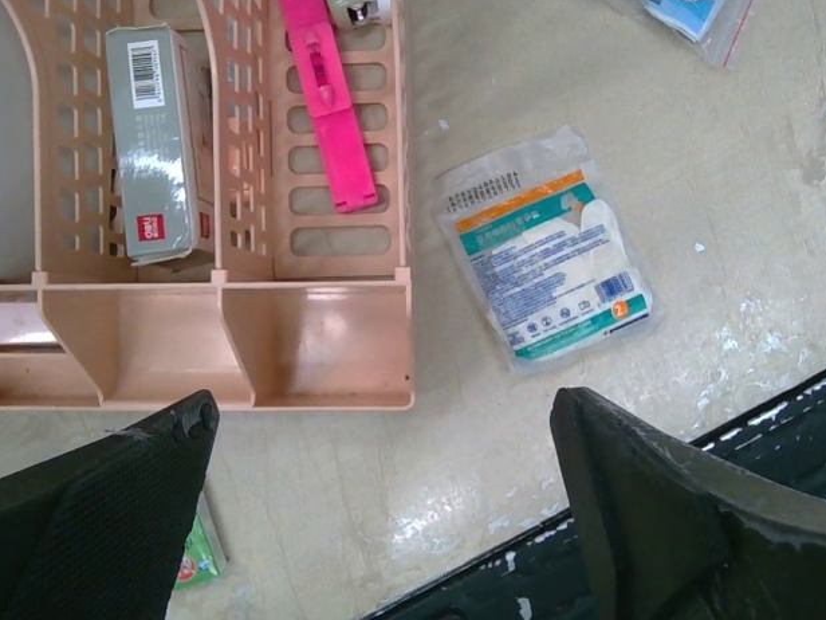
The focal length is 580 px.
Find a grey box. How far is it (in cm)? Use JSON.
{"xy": [158, 77], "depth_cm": 27.7}
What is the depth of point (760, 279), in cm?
33.2
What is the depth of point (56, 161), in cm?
25.9
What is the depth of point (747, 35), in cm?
33.4
